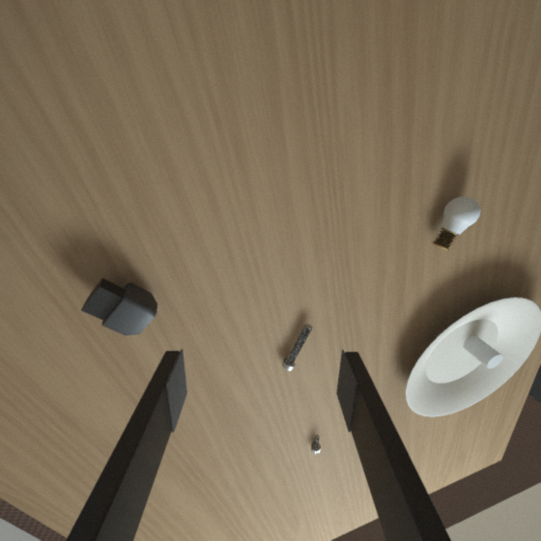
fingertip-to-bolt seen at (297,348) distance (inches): 4.1
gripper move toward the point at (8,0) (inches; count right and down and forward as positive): [-3.4, -5.0, 1.6]
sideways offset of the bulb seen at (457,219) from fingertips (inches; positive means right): 4.8
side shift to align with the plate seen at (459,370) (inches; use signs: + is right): 7.7
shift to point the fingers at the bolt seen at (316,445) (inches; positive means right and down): [1.9, 7.2]
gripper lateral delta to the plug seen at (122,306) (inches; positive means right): -2.8
